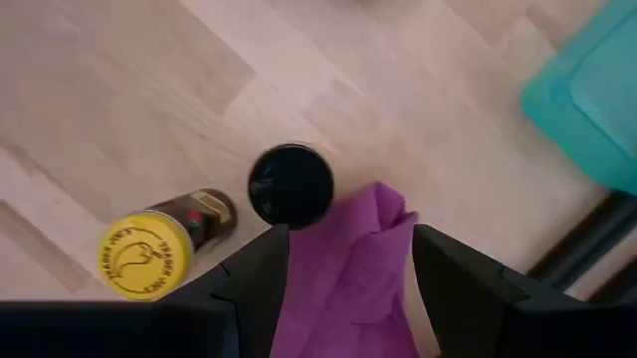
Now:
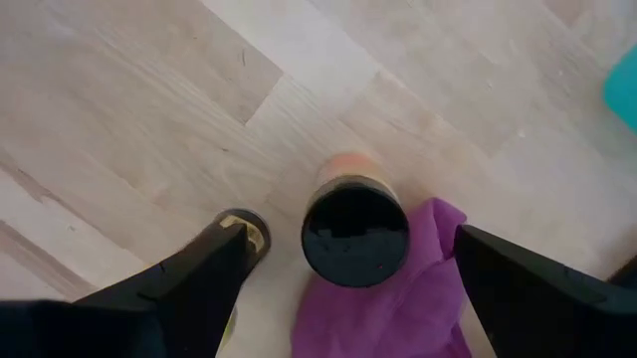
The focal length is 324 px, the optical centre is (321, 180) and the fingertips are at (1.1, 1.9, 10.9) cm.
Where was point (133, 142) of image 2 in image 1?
[122, 126]
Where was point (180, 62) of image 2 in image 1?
[169, 60]
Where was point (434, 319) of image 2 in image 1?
[374, 286]
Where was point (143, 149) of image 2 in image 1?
[130, 133]
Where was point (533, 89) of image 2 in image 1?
[463, 97]
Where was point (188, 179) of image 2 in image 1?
[167, 160]
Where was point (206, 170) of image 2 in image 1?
[184, 153]
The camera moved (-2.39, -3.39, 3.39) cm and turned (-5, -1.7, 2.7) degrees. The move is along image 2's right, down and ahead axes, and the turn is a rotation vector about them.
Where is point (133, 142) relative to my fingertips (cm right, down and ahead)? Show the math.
Same point in image 1: (122, 126)
Lens distortion: small
Without the rotation = (122, 126) rotated by (5, 1.7, -2.7) degrees = (129, 107)
Disparity in y = 107 - 142 = -35 px
Pixels from centre = 107 - 180 = -73 px
Depth = (focal length × move down - pixels from centre × move ahead) / disparity = (324 × (-3.39) - (-73) × 3.39) / (-35) = (-1098.36 - (-247.47)) / (-35) = -850.89 / (-35) = 24.3 cm
Right of the camera = (x - centre x) × depth / focal length = (133 - 321) × 24.3 / 324 = -14.1 cm
Down from the camera = (y - centre y) × depth / focal length = (142 - 180) × 24.3 / 324 = -2.9 cm
Offset = (right, down, depth) - fingertips = (-14.1, -2.9, 24.3) - (1.1, 1.9, 10.9) = (-15.2, -4.8, 13.4) cm
Between the fingers? no
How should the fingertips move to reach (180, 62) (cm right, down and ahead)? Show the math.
Same point in image 1: (169, 60)
Lens distortion: small
Without the rotation = (169, 60) rotated by (5, 1.7, -2.7) degrees = (169, 36)
Disparity in y = 36 - 62 = -26 px
Pixels from centre = 36 - 180 = -144 px
Depth = (focal length × move down - pixels from centre × move ahead) / disparity = (324 × (-3.39) - (-144) × 3.39) / (-26) = (-1098.36 - (-488.16)) / (-26) = -610.2 / (-26) = 23.5 cm
Right of the camera ≈ -10.3 cm
Down from the camera ≈ -8.7 cm
Offset = (right, down, depth) - fingertips = (-10.3, -8.7, 23.5) - (1.1, 1.9, 10.9) = (-11.4, -10.6, 12.6) cm
Between the fingers? no
